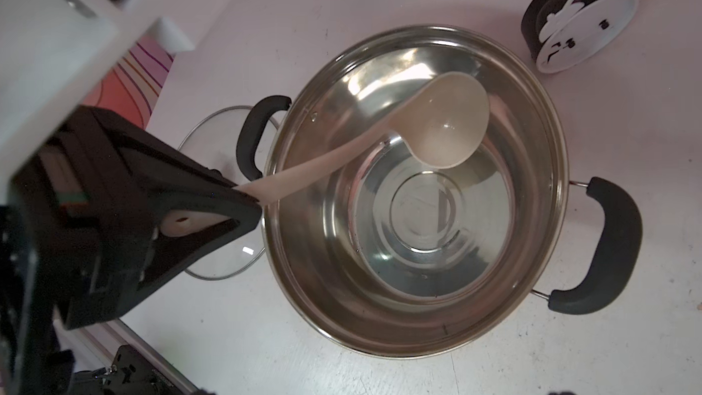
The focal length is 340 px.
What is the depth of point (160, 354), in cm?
50.0
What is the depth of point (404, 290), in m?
0.383
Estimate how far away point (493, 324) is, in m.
0.236
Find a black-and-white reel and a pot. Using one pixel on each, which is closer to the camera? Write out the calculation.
Black-and-white reel: pixel (583, 8), depth ~ 27.5 cm
Pot: pixel (409, 253), depth ~ 38.9 cm
Comparison: 27.5 < 38.9
Answer: black-and-white reel
